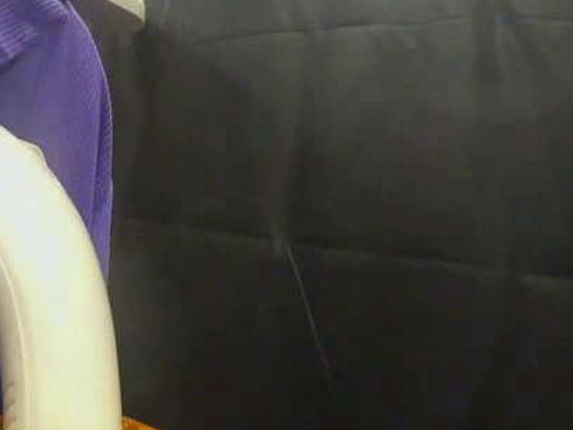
The camera is separated from the black quilted cloth near (410, 159) by 543 millimetres.
Measured from the camera, the point at (365, 321) is 516 millimetres away.
The point at (130, 314) is at a depth of 650 millimetres.
From where the picture was taken, the point at (352, 138) is about 585 millimetres away.
Along the camera's viewing axis, the point at (278, 179) is 616 millimetres out.
